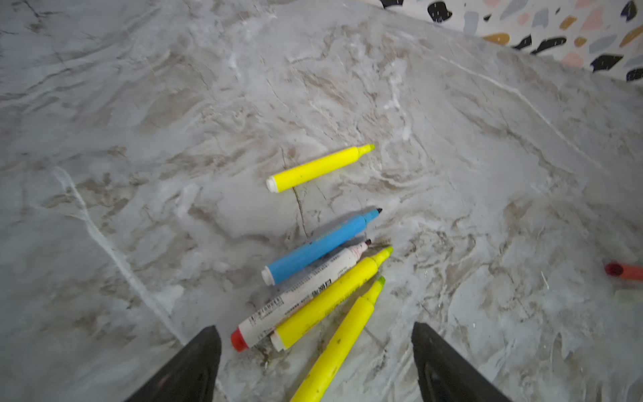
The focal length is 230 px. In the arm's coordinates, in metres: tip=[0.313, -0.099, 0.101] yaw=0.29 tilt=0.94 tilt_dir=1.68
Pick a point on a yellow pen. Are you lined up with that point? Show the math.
Yellow pen: pixel (293, 328)
Where the gripper would land if lowered vertically: (291, 337)
Gap right in the image: about 0.002 m
Gap up in the image: about 0.006 m
Image right, in the arm's axes = (cos(yaw), sin(yaw)) = (cos(0.29), sin(0.29)) = (0.958, 0.286)
Image up, in the arm's axes = (-sin(yaw), cos(yaw)) = (-0.286, 0.958)
Move = gap right * image right + gap up * image up = 0.002 * (0.958, 0.286) + 0.006 * (-0.286, 0.958) = (0.000, 0.006) m
Goal = tip + move = (0.313, -0.099) + (0.000, 0.006) = (0.313, -0.093) m
Distance to move = sqrt(0.000^2 + 0.006^2) = 0.006 m
Lined up (within 0.02 m)? 0.006 < 0.02, so yes
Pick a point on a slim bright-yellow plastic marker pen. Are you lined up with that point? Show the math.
Slim bright-yellow plastic marker pen: pixel (284, 180)
Where the gripper would land if lowered vertically: (291, 337)
Gap right in the image: about -0.011 m
Gap up in the image: about 0.116 m
Image right, in the arm's axes = (cos(yaw), sin(yaw)) = (cos(0.29), sin(0.29)) = (0.958, 0.286)
Image up, in the arm's axes = (-sin(yaw), cos(yaw)) = (-0.286, 0.958)
Move = gap right * image right + gap up * image up = -0.011 * (0.958, 0.286) + 0.116 * (-0.286, 0.958) = (-0.044, 0.108) m
Goal = tip + move = (0.313, -0.099) + (-0.044, 0.108) = (0.269, 0.009) m
Distance to move = sqrt((-0.044)^2 + 0.108^2) = 0.117 m
Lined up (within 0.02 m)? 0.117 >= 0.02, so no
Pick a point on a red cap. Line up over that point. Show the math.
Red cap: pixel (239, 345)
Where the gripper would land if lowered vertically: (291, 337)
Gap right in the image: about -0.033 m
Gap up in the image: about -0.004 m
Image right, in the arm's axes = (cos(yaw), sin(yaw)) = (cos(0.29), sin(0.29)) = (0.958, 0.286)
Image up, in the arm's axes = (-sin(yaw), cos(yaw)) = (-0.286, 0.958)
Move = gap right * image right + gap up * image up = -0.033 * (0.958, 0.286) + (-0.004) * (-0.286, 0.958) = (-0.030, -0.013) m
Goal = tip + move = (0.313, -0.099) + (-0.030, -0.013) = (0.283, -0.112) m
Distance to move = sqrt((-0.030)^2 + (-0.013)^2) = 0.033 m
Lined up before the move (within 0.02 m)? 0.033 >= 0.02, so no
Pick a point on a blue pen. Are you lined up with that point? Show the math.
Blue pen: pixel (309, 253)
Where the gripper would land if lowered vertically: (291, 337)
Gap right in the image: about 0.012 m
Gap up in the image: about 0.056 m
Image right, in the arm's axes = (cos(yaw), sin(yaw)) = (cos(0.29), sin(0.29)) = (0.958, 0.286)
Image up, in the arm's axes = (-sin(yaw), cos(yaw)) = (-0.286, 0.958)
Move = gap right * image right + gap up * image up = 0.012 * (0.958, 0.286) + 0.056 * (-0.286, 0.958) = (-0.005, 0.057) m
Goal = tip + move = (0.313, -0.099) + (-0.005, 0.057) = (0.308, -0.042) m
Distance to move = sqrt((-0.005)^2 + 0.057^2) = 0.057 m
Lined up (within 0.02 m)? 0.057 >= 0.02, so no
